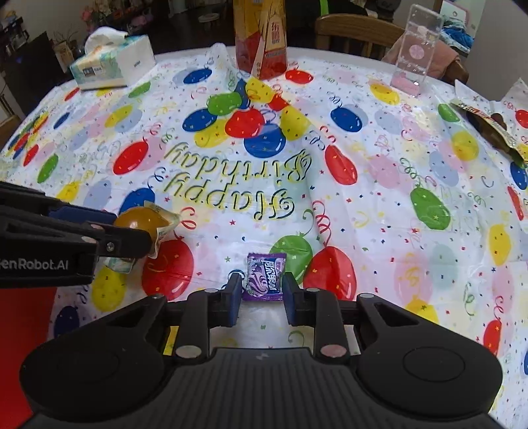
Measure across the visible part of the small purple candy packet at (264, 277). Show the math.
Actual size ~ 3.0 cm
Opposite edges: (262, 300), (267, 253)
Size in the image = sqrt((267 - 262)**2 + (300 - 253)**2) = 47 px
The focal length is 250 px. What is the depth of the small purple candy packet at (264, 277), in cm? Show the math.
Depth = focal length * actual size / size in the image = 250 * 3.0 / 47 = 16.0 cm
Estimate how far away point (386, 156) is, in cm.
22.8
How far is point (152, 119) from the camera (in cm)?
27.3
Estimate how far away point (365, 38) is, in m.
0.490
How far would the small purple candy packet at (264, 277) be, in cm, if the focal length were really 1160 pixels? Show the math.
Depth = focal length * actual size / size in the image = 1160 * 3.0 / 47 = 74.0 cm
